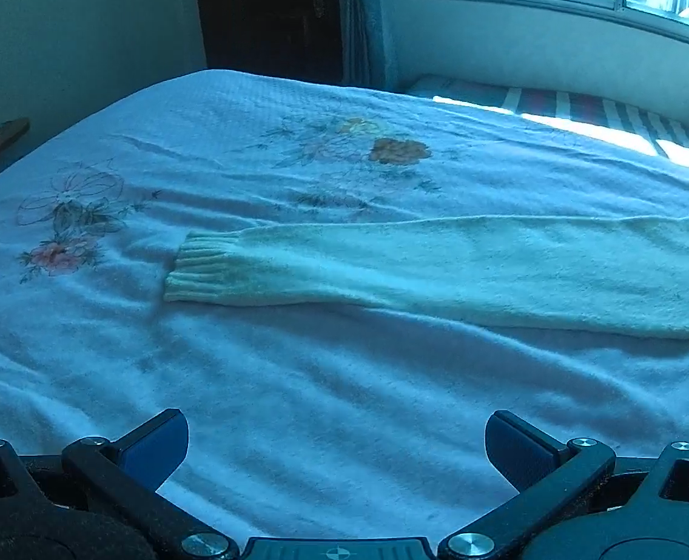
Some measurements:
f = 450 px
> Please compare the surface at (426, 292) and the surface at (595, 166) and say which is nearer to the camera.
the surface at (426, 292)
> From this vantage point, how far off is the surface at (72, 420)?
~195 mm
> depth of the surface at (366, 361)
~222 mm
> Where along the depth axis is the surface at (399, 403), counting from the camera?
~202 mm
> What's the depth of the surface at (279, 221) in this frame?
~331 mm
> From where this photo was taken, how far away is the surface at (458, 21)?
~1681 mm
